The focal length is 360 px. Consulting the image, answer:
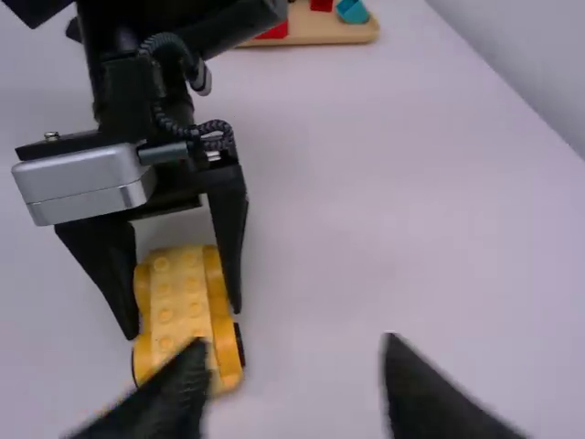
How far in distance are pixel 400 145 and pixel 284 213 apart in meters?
0.151

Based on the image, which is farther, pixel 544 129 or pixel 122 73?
pixel 544 129

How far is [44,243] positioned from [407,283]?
274 millimetres

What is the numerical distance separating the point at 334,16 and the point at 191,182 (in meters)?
0.441

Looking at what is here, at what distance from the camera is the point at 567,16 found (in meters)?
0.406

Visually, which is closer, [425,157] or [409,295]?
[409,295]

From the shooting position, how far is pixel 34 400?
20.5 centimetres

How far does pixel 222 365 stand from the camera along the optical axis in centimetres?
20.0

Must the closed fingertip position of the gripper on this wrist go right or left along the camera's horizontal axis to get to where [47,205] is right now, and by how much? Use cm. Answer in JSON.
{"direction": "left", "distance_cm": 9.8}

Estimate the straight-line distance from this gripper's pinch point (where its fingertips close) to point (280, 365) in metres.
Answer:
0.146

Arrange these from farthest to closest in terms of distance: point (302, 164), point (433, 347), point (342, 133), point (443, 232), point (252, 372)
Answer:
point (342, 133), point (302, 164), point (443, 232), point (433, 347), point (252, 372)

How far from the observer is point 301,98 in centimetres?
39.7

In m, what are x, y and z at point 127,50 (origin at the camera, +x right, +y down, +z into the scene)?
(-0.092, -0.095, 0.196)

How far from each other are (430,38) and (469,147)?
0.230 metres

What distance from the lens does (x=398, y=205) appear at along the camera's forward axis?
1.046 ft

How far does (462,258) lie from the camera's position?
29.2 cm

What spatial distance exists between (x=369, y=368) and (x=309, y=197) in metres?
0.147

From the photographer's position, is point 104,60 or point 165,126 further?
point 104,60

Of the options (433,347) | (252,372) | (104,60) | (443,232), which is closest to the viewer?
(104,60)

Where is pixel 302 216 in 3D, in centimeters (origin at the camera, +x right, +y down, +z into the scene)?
(0.7, -0.6, 30.2)

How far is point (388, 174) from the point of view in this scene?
340 millimetres

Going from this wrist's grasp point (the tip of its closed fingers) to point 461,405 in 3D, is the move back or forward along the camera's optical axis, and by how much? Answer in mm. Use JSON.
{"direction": "back", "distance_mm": 36}

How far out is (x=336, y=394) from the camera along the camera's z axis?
0.222 meters

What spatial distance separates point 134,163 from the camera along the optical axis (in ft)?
0.465

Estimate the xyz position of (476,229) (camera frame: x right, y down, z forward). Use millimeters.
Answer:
(160, 5, 311)

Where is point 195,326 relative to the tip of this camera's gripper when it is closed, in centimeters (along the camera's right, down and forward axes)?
(-5.5, 2.3, 10.4)

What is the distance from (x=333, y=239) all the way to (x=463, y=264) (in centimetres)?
10.8
